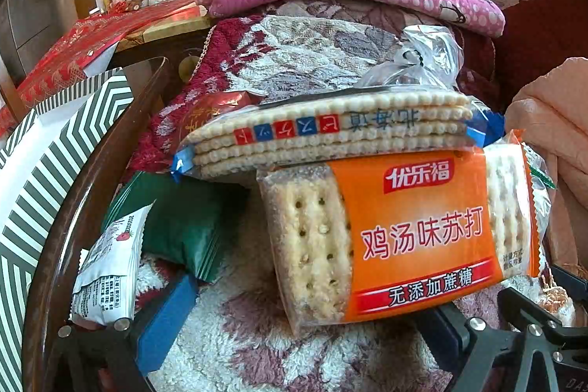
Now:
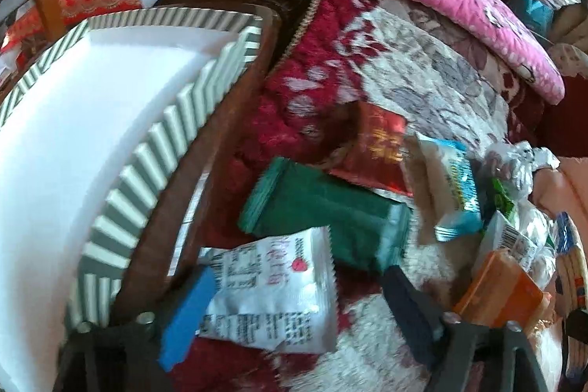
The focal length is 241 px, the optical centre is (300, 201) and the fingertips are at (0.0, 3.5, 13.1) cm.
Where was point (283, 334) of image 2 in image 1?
[99, 299]
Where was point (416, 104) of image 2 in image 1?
[290, 82]
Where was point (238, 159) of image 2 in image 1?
[120, 183]
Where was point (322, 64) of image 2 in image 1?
[199, 85]
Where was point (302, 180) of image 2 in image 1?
[141, 185]
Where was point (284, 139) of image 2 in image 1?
[147, 158]
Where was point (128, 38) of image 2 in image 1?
[62, 115]
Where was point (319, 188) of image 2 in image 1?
[154, 185]
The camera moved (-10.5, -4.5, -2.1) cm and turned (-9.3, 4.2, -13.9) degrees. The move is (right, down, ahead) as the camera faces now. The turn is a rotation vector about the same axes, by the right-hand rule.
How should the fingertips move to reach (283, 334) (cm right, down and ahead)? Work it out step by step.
In image 1: (99, 299)
Lens distortion: too large to triangulate
Depth ≈ 9.6 cm
Right of the camera ≈ -0.7 cm
Down from the camera ≈ 5.9 cm
Offset = (right, down, depth) − fingertips = (-0.7, 5.9, 9.6) − (0.0, 3.5, 13.1) = (-0.7, 2.4, -3.5) cm
Would closing now pinch that exact spot? maybe
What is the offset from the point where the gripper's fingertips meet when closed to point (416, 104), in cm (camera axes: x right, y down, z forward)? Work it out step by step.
In image 1: (290, 82)
Lens distortion: too large to triangulate
Depth ≈ 19.9 cm
Right of the camera ≈ 11.2 cm
Down from the camera ≈ -9.4 cm
Offset = (right, down, depth) − fingertips = (11.2, -9.4, 19.9) − (0.0, 3.5, 13.1) = (11.2, -12.9, 6.8) cm
Would closing now pinch that exact spot? no
